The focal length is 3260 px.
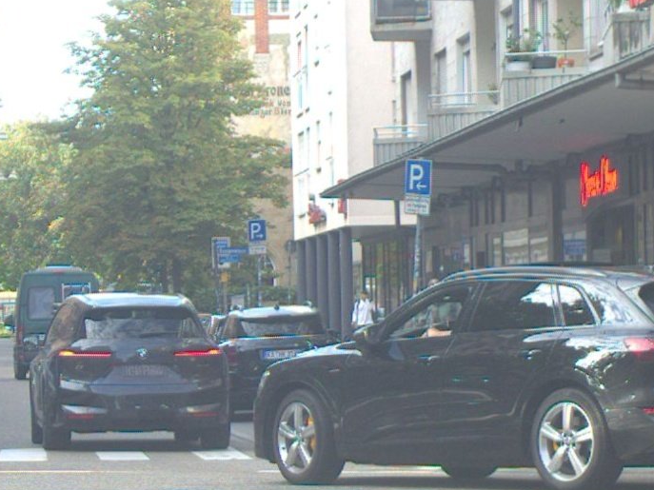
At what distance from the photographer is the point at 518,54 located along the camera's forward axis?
53451 millimetres

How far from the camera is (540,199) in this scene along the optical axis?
53.5 m

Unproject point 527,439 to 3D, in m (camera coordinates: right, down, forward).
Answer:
(1.44, 1.38, 23.53)

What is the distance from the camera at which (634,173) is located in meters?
43.5

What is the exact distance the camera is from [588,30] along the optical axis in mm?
43254

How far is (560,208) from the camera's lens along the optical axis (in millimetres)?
51165

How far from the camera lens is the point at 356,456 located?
24700 millimetres

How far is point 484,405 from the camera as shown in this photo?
23.7 meters

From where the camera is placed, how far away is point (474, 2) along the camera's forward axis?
188 ft

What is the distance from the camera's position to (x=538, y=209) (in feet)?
177
